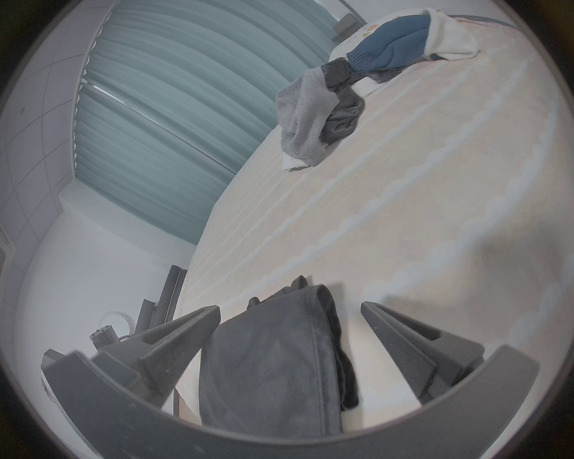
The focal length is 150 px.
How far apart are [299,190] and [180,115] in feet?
5.226

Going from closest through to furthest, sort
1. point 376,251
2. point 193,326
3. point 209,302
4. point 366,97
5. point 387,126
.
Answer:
point 193,326 < point 376,251 < point 387,126 < point 366,97 < point 209,302

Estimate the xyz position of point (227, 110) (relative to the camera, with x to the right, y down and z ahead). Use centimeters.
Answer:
(-51.1, -103.5, 107.9)

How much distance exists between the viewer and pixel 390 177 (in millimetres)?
138

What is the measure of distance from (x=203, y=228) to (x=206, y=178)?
33.57 inches

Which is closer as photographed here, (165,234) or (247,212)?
(247,212)

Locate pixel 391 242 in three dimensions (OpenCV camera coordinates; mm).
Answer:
(87, 10, 114)

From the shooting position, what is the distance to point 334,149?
24.3cm

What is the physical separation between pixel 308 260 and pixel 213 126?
5.102ft

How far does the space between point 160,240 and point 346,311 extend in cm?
280.9

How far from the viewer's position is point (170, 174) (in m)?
1.449

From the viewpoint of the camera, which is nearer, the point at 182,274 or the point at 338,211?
the point at 338,211

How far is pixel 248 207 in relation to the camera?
46.5 centimetres

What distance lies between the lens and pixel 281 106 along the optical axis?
0.268 metres

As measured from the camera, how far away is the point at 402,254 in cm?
10.2

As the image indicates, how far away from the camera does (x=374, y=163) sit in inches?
6.37

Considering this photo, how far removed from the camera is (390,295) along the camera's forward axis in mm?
97

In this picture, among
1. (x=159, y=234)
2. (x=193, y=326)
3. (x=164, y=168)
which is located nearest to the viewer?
(x=193, y=326)

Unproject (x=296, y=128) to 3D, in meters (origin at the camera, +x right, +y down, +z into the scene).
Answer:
(0.016, -0.169, 0.231)

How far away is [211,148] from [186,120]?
37.0cm

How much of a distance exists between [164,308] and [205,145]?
215.1cm

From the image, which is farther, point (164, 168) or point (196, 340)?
point (164, 168)

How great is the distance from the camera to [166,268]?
2.085 m
